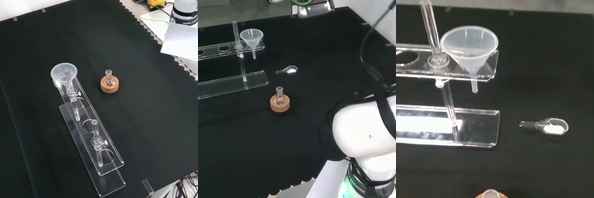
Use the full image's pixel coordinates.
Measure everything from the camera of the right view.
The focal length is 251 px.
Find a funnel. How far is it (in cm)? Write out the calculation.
Position in the image: (469, 47)
Edge pixels: (458, 64), (496, 37)
Size in pixels = sqrt((496 - 458)^2 + (64 - 37)^2) = 47 px
True size: about 7.4 cm
Depth = focal length * true size / size in pixels = 251 * 7.4 / 47 = 39.5 cm
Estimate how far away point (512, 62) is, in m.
0.724
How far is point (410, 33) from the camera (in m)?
0.808
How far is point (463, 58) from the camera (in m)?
0.378
